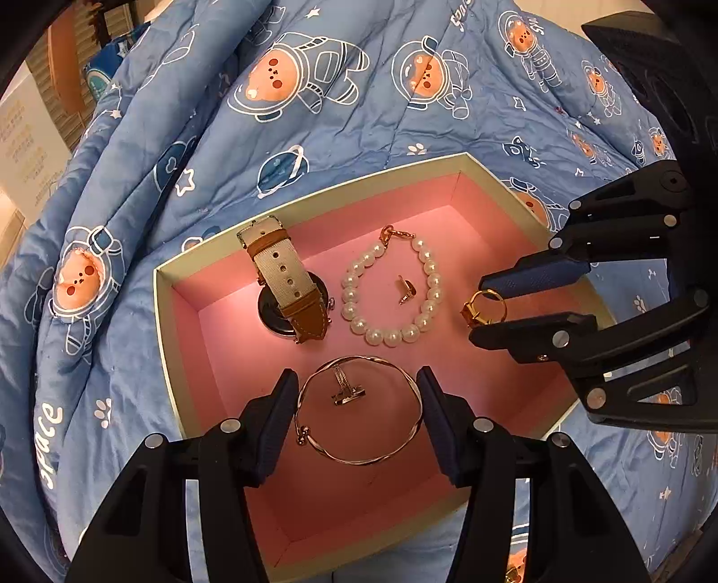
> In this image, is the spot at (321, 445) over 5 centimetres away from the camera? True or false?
true
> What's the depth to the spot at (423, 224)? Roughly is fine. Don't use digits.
eighteen centimetres
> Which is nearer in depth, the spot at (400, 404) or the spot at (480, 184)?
the spot at (400, 404)
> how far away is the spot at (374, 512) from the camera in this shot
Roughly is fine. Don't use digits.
ten centimetres
